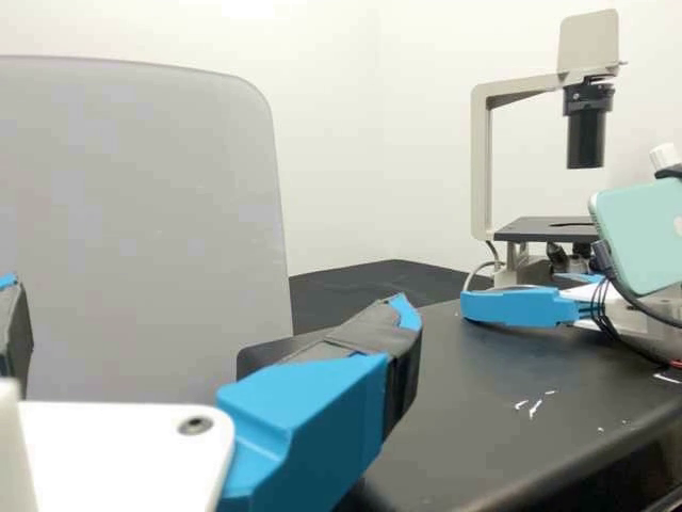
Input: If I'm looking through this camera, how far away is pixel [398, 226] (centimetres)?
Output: Around 133.4 centimetres
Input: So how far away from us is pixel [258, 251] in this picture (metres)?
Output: Around 0.409 metres
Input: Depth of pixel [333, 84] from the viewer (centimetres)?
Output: Around 123.2 centimetres
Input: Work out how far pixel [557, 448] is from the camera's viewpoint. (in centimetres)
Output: Around 21.9 centimetres
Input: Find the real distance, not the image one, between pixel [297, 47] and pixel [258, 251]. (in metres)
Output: Around 0.914 metres
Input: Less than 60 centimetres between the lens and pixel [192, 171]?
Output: Yes
